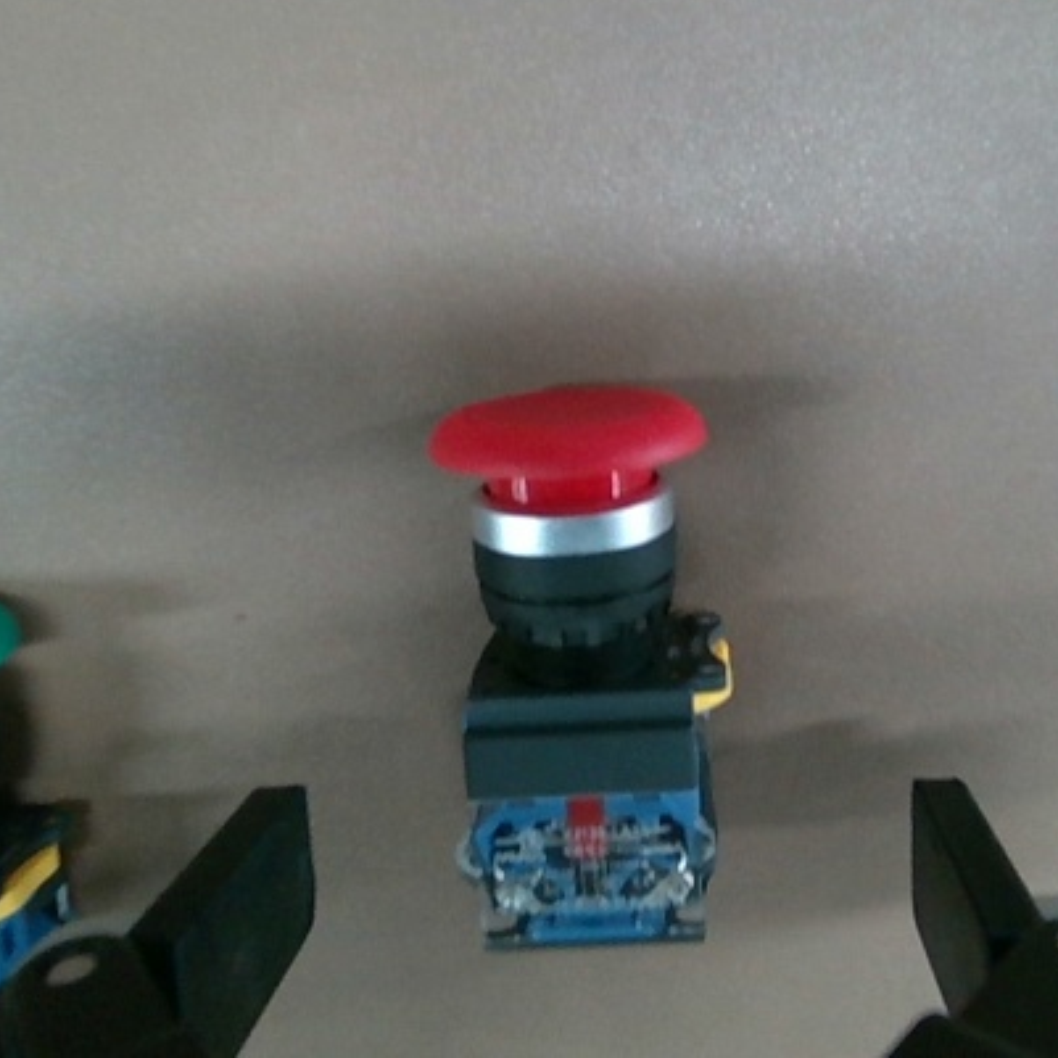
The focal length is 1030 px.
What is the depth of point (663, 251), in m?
0.161
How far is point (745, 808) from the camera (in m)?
0.177
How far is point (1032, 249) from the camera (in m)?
0.161
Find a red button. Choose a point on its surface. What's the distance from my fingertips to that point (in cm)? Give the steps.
Where the fingertips would meet: pixel (611, 800), depth ≈ 16.4 cm
Red button: pixel (571, 449), depth ≈ 14.2 cm
Forward = object depth − fingertip depth = 14.2 − 16.4 = -2.2 cm
Right of the fingertips ≈ -0.4 cm
Down from the fingertips ≈ -5.7 cm
Distance = √(forward² + right² + down²) = √((-2.2)² + (-0.4)² + (-5.7)²) = 6.1 cm
